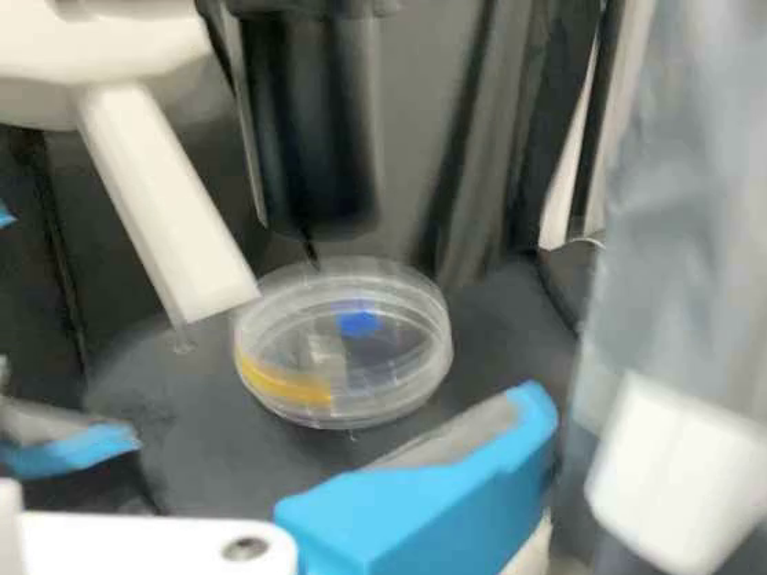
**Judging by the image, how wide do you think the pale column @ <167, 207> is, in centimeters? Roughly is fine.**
Looks like 5 cm.

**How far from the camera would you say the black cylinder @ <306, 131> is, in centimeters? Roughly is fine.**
Around 19 cm.

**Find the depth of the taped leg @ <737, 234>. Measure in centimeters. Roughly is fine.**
About 8 cm.

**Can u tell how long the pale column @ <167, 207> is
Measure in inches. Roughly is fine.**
6 in.

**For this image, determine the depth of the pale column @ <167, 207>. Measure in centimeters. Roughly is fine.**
33 cm, roughly.

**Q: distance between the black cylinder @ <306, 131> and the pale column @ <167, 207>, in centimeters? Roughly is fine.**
About 17 cm apart.

